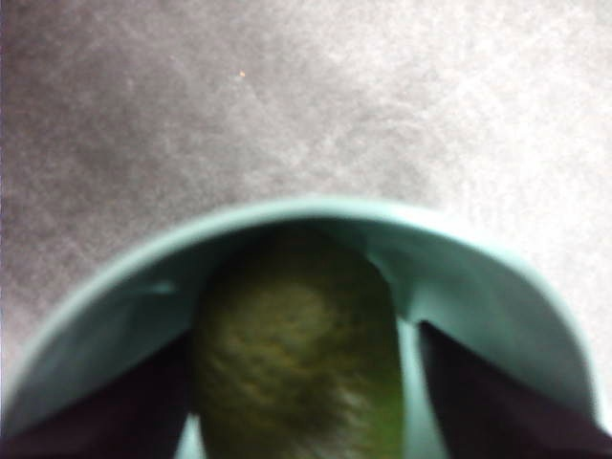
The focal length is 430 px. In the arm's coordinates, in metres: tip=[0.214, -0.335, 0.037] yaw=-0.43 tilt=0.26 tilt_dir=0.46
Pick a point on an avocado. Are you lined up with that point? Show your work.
Avocado: at (296, 355)
Going straight down, the gripper lands at: (316, 334)
Gap right in the image ~ -0.010 m
Gap up in the image ~ 0.012 m (measured in the arm's xy plane; from this camera angle, the point appears below the landing spot)
Image right, in the arm's axes = (cos(yaw), sin(yaw)) = (cos(-0.43), sin(-0.43)) = (0.909, -0.417)
Image up, in the arm's axes = (-sin(yaw), cos(yaw)) = (0.417, 0.909)
Move = gap right * image right + gap up * image up = -0.010 * (0.909, -0.417) + 0.012 * (0.417, 0.909) = (-0.004, 0.015) m
Target = tip + move = (0.214, -0.335) + (-0.004, 0.015) = (0.210, -0.320) m
Length of the move = sqrt((-0.004)**2 + 0.015**2) = 0.016 m
Lined up (within 0.02 m)? 0.016 < 0.02, so yes
